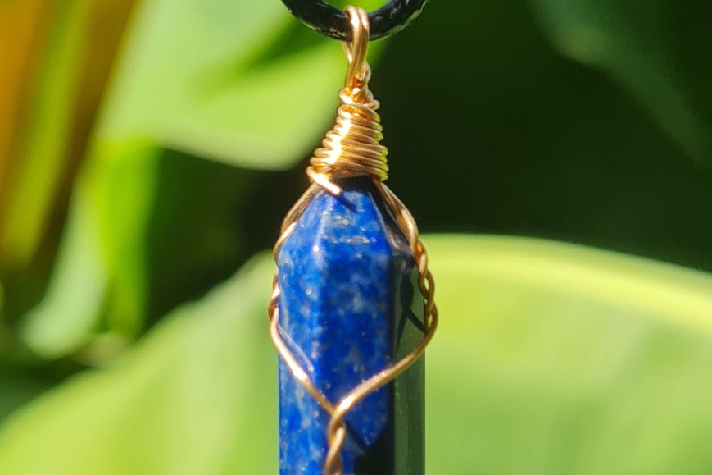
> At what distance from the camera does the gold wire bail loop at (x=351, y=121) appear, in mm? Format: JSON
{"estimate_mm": 123}
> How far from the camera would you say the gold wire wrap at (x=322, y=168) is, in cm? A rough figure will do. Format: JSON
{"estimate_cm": 12}
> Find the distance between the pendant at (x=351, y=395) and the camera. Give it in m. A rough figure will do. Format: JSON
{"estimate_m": 0.12}
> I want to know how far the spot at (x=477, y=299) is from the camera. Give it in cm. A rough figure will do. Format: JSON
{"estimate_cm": 16}
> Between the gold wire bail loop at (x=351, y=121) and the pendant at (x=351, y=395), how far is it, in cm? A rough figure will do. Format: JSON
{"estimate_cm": 2}
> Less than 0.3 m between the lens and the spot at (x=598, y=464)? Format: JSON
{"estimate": true}
